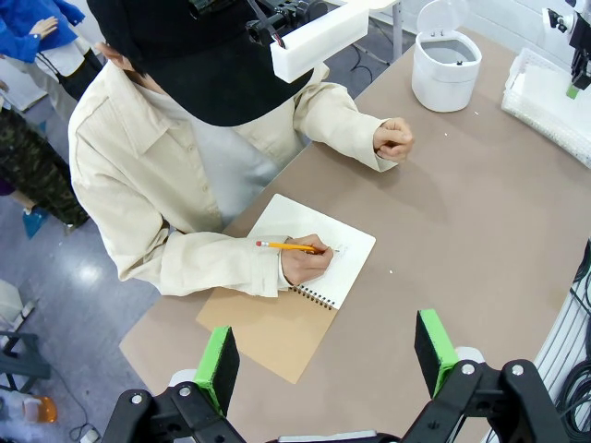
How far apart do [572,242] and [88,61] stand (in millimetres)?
1960

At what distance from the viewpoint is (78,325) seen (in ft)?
4.967

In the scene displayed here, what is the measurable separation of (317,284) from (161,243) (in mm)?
283

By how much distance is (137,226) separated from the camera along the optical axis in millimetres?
521

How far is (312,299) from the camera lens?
1.780 ft

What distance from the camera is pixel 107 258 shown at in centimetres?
164.8

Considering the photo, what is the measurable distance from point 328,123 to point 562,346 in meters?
0.696

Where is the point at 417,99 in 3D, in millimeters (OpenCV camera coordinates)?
(270, -280, 666)

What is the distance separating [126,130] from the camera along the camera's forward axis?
17.44 inches

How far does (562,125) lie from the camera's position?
562 millimetres

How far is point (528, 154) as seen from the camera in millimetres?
579

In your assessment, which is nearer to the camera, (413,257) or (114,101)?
(114,101)

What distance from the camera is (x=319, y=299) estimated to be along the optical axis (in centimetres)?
53.8

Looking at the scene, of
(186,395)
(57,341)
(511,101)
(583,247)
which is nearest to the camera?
(186,395)

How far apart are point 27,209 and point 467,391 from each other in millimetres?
2637

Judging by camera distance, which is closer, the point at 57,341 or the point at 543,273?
the point at 543,273

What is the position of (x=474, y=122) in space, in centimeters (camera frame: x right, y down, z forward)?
(38.8, -22.6, 63.0)

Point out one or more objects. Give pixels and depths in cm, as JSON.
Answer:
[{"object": "yellow pencil", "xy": [287, 246], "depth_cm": 50.8}]
